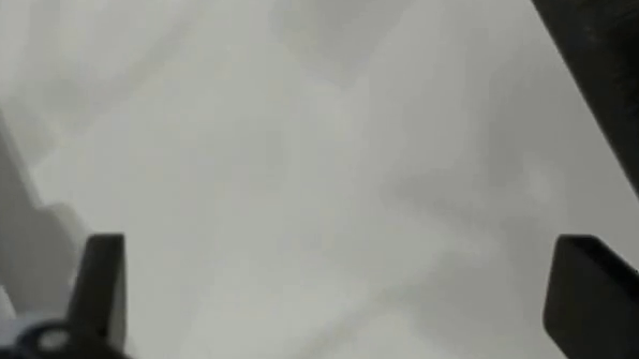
From the camera, how far is the point at x=498, y=253?
a: 213 cm
b: 118 cm
c: 65 cm
d: 36 cm
c
Of the point at x=154, y=331 and the point at x=309, y=196, which is a longer way from the camera?
a: the point at x=309, y=196
b: the point at x=154, y=331
a
From this vantage point, how far off is the point at x=250, y=11?
a: 113 cm
b: 54 cm
b
What's the distance to the point at x=508, y=30 from the camera position?
a: 127 cm
b: 83 cm
c: 55 cm
b
Could you estimate how far the point at x=460, y=320 is from the camera?
a: 8 cm
b: 29 cm
c: 58 cm
d: 15 cm
c
How far is the point at x=330, y=88 from where the picture was taken?
a: 31 cm
b: 57 cm
b
How far apart, point to point, are the point at x=154, y=331 and the point at x=508, y=30?
a: 106 cm
b: 57 cm
b
